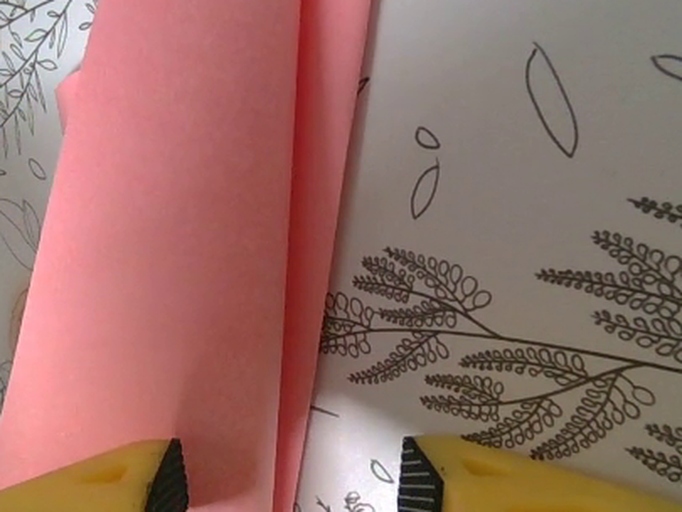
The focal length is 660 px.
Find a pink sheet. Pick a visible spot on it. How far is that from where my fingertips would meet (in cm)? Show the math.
Where the fingertips would meet: pixel (296, 467), depth ≈ 9.3 cm
Pink sheet: pixel (194, 208), depth ≈ 8.7 cm
Ahead = object depth - fingertip depth = 8.7 - 9.3 = -0.6 cm
Right of the fingertips ≈ -1.3 cm
Down from the fingertips ≈ -3.7 cm
Straight-line distance = √(ahead² + right² + down²) = √((-0.6)² + (-1.3)² + (-3.7)²) = 4.0 cm
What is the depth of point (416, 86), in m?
0.085
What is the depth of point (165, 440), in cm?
8.9
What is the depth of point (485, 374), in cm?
8.5
